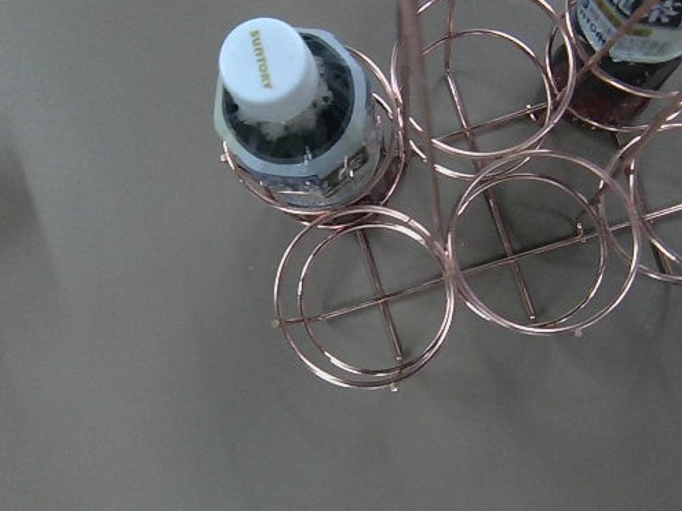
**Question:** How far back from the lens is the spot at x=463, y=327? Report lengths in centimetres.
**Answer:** 41.3

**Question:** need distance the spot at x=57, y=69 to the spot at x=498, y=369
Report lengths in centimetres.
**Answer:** 37.2

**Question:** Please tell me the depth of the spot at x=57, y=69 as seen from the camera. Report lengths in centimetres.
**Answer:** 46.7

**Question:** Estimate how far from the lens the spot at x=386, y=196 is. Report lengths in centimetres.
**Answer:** 41.1

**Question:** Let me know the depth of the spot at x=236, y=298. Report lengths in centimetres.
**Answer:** 43.5

